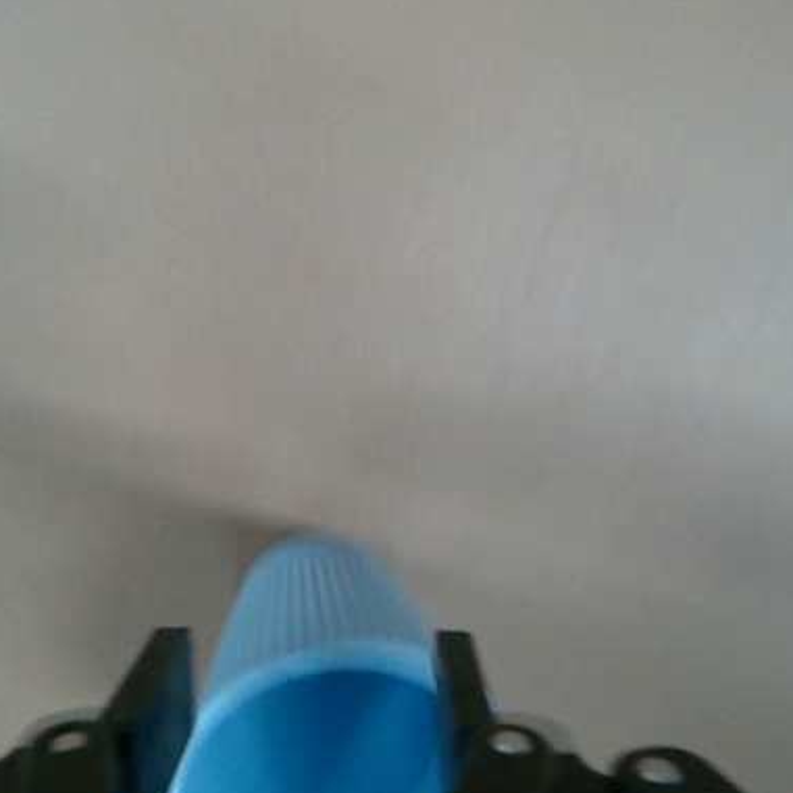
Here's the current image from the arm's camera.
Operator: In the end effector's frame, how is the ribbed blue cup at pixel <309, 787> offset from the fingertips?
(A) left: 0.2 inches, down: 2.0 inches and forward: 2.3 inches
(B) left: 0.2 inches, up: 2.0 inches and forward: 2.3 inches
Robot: (A)
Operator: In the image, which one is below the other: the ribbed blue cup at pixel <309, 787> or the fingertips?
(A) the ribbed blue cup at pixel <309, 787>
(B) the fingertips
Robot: (A)
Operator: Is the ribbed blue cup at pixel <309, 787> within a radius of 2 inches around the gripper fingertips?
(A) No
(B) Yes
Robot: (A)
